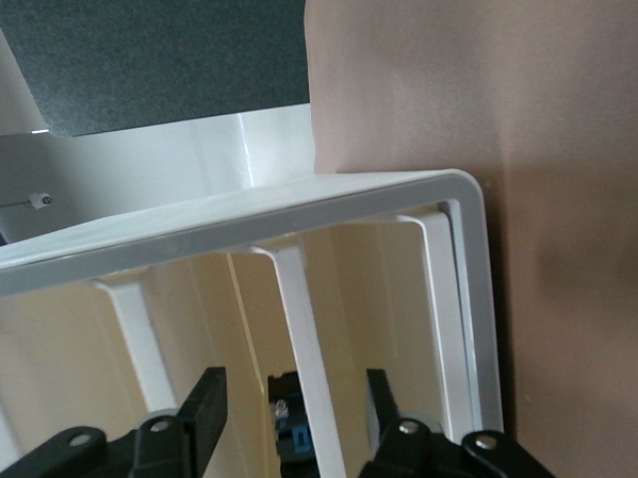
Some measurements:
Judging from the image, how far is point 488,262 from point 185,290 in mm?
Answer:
It comes to 163mm.
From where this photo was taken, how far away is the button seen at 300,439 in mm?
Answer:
Roughly 227mm from the viewpoint.
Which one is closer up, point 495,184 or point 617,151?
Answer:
Point 617,151, I think.
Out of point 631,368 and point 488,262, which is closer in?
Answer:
That would be point 631,368.
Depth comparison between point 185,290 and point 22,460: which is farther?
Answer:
Point 185,290, it's more distant.
